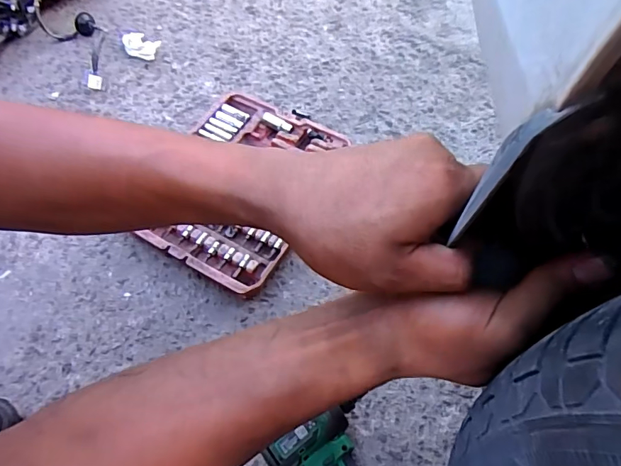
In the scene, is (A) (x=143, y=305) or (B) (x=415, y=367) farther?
(A) (x=143, y=305)

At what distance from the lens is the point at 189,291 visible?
62.1 centimetres

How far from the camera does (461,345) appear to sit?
24.1cm

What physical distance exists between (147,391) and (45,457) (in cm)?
7.1

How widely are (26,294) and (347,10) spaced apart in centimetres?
79.9

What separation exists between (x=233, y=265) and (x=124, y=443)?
1.189 feet

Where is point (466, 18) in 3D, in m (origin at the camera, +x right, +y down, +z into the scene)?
(0.314, -0.430, 0.948)

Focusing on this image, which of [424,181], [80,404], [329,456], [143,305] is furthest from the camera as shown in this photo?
[143,305]

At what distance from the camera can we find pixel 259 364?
27.6cm

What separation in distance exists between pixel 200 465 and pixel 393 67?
0.792m

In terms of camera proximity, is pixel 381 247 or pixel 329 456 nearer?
pixel 381 247

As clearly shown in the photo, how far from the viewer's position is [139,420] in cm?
26.7

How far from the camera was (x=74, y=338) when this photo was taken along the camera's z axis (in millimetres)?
586

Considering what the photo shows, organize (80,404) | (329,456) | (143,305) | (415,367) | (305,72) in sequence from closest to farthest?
(415,367), (80,404), (329,456), (143,305), (305,72)

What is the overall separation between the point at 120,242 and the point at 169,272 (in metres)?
0.092

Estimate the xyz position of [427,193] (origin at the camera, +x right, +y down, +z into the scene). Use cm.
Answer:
(5.7, -1.9, 22.6)

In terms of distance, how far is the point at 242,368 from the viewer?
0.276 metres

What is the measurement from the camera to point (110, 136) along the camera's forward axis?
0.937ft

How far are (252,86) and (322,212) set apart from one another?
668 mm

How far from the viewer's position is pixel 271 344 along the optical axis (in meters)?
0.284

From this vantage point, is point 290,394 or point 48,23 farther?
point 48,23

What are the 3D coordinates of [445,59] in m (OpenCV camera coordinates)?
(0.254, -0.325, 0.883)

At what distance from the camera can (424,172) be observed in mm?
230
